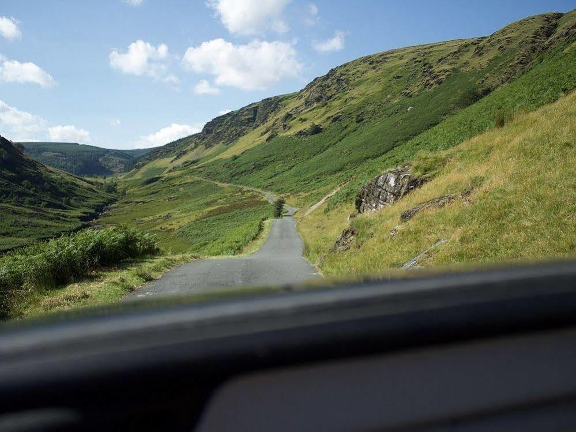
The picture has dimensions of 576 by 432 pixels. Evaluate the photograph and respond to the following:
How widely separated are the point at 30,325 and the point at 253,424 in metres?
0.67

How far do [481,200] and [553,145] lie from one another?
143 inches

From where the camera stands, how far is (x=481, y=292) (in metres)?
1.13

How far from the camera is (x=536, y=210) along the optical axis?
26.3 feet

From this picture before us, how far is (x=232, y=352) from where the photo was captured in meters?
0.92

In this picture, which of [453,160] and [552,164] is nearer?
[552,164]

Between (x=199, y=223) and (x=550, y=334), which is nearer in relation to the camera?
(x=550, y=334)

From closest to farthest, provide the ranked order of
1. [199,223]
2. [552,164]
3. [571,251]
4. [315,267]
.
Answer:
[571,251], [552,164], [315,267], [199,223]

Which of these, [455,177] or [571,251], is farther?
[455,177]

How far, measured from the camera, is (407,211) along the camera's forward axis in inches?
549

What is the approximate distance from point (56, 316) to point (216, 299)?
479mm

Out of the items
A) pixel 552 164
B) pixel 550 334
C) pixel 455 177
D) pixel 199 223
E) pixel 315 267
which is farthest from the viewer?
pixel 199 223

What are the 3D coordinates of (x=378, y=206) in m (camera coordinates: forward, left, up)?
(22.95, -5.57, 0.60)

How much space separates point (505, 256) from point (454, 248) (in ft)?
5.18

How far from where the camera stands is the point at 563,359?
1.09 m

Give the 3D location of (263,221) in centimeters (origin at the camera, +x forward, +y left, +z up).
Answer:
(5112, 332, -71)

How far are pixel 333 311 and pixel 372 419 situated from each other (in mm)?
276

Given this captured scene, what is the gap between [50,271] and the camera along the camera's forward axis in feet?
36.3

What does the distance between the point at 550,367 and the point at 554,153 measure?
12391mm

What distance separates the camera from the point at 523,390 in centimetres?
100

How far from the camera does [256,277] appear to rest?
14531mm

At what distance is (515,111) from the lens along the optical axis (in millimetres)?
21922

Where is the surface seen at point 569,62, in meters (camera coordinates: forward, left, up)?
(30.09, -22.71, 12.38)
